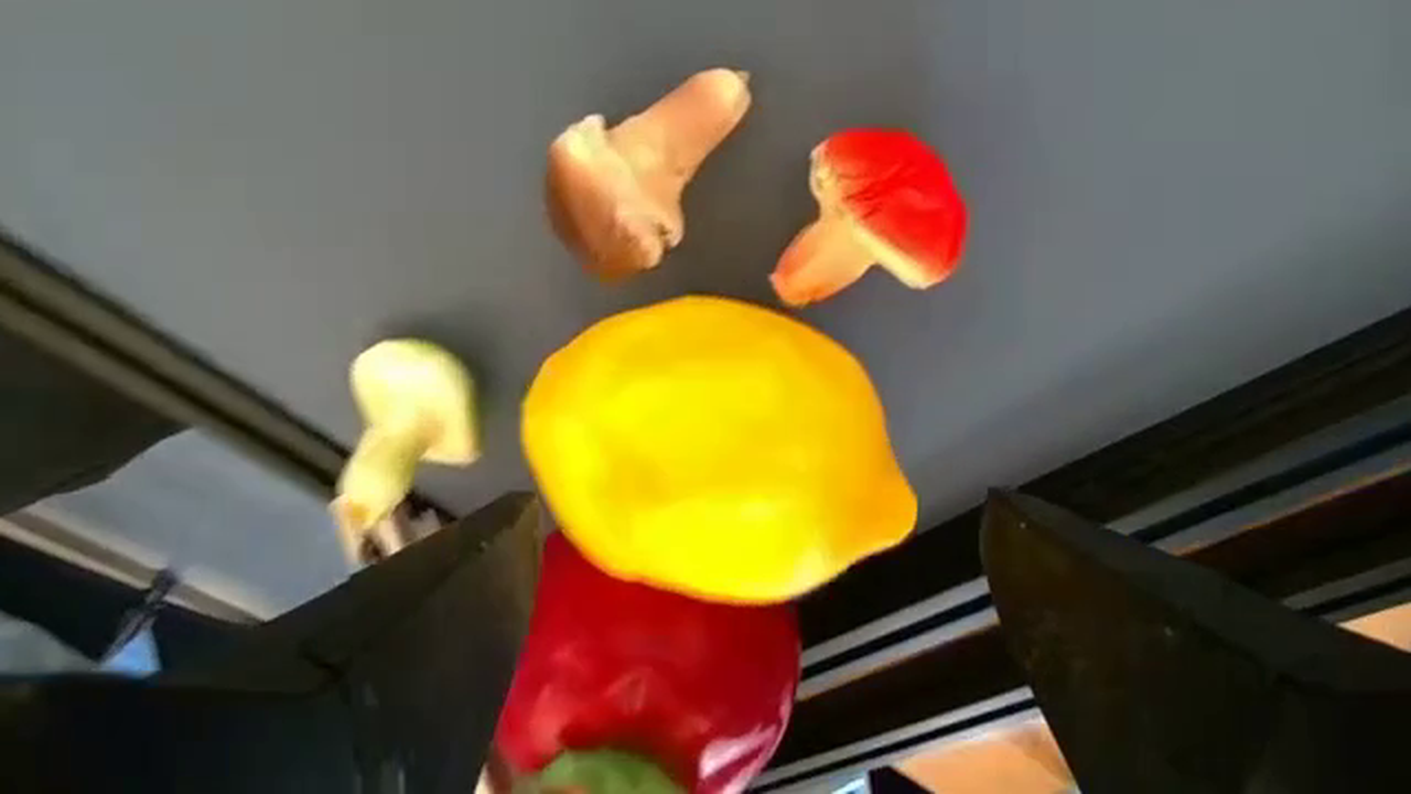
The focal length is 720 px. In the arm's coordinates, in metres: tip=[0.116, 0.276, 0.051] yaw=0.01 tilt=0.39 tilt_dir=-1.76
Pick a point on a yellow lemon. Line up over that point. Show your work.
Yellow lemon: pixel (711, 448)
Spot straight below the gripper: (774, 514)
Error right in the image ≈ -0.010 m
Error up in the image ≈ 0.004 m
Image right, in the arm's axes = (cos(yaw), sin(yaw)) = (cos(0.01), sin(0.01)) = (1.000, 0.010)
Image up, in the arm's axes = (-sin(yaw), cos(yaw)) = (-0.010, 1.000)
Move = error right · image right + error up · image up = -0.010 · (1.000, 0.010) + 0.004 · (-0.010, 1.000) = (-0.010, 0.004) m
New position = tip + move = (0.116, 0.276) + (-0.010, 0.004) = (0.106, 0.280) m
Length of the move = √((-0.010)² + 0.004²) = 0.011 m
Lined up to begin with (within 0.02 m)? 0.011 < 0.02, so yes
